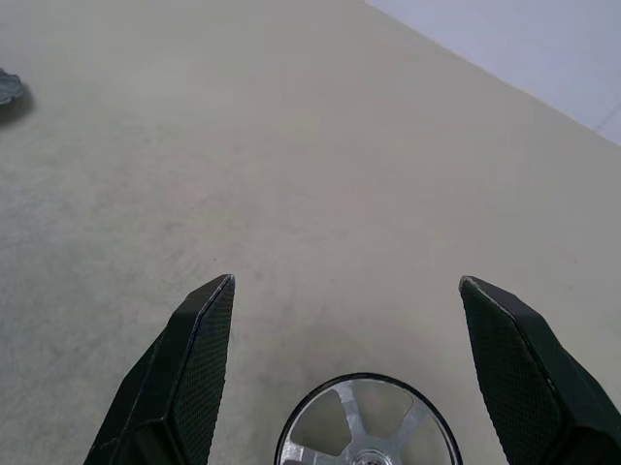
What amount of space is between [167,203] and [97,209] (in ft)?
0.13

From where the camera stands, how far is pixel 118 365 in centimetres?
17.7

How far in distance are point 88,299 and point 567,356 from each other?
0.20 metres

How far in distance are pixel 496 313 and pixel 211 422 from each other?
66mm

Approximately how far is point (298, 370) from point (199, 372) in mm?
115

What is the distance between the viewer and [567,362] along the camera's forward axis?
6.9cm

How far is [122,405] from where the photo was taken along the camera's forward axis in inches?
2.49

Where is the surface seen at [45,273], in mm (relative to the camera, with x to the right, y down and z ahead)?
(-131, 21, 193)

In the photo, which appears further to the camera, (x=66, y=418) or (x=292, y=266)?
(x=292, y=266)

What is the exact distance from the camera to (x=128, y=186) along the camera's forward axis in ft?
0.78

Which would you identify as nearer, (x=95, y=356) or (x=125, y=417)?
(x=125, y=417)

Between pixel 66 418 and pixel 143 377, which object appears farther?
pixel 66 418

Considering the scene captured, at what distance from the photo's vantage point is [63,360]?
174 mm

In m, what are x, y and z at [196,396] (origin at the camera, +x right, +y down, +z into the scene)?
(-0.020, 0.031, 0.073)

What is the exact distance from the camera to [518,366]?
7.3cm

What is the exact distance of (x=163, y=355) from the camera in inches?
2.76

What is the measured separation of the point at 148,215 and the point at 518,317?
0.20m

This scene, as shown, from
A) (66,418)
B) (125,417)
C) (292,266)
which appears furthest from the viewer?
(292,266)

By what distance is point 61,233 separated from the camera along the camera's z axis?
208 millimetres

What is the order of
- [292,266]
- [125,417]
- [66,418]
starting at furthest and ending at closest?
[292,266], [66,418], [125,417]

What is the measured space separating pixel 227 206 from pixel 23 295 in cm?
11.6

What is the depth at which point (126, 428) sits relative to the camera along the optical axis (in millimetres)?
59

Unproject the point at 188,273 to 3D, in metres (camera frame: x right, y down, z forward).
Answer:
(-0.063, 0.023, 0.210)
